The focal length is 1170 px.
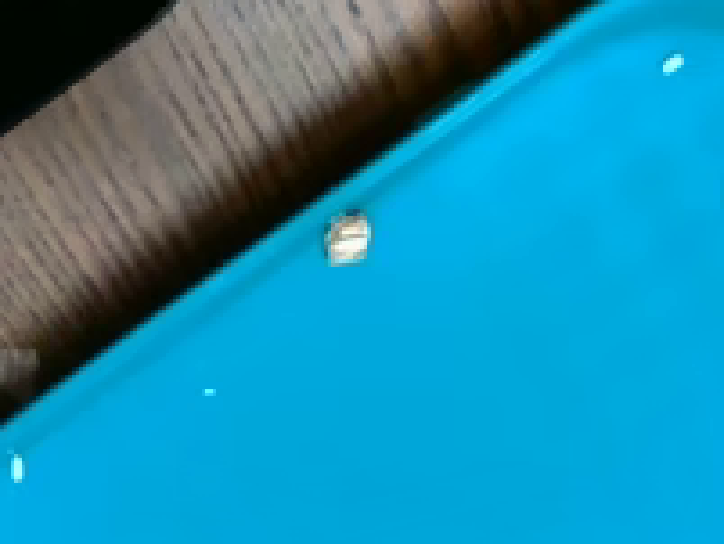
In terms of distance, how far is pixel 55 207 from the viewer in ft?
0.703

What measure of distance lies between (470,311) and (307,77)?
2.33 inches

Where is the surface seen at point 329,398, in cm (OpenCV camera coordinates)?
(-0.7, 2.6, 24.4)

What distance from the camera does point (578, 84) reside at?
0.230 m

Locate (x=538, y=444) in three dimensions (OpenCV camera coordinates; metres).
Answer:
(0.037, 0.038, 0.265)

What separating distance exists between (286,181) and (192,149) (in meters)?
0.019

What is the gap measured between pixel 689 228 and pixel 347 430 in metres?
0.078

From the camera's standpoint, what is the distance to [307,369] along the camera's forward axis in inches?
9.43

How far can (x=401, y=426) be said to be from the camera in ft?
0.828

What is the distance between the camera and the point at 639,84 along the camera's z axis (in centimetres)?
23.5

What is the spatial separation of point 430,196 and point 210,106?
45mm

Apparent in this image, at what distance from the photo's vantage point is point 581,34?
0.696 ft

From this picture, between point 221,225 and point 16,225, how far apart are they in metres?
0.039

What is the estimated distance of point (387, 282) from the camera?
0.776ft

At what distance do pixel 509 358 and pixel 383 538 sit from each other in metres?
0.049

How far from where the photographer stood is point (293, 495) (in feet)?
0.825

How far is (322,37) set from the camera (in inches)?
8.54

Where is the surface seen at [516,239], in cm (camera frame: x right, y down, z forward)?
(2.9, -0.6, 24.2)
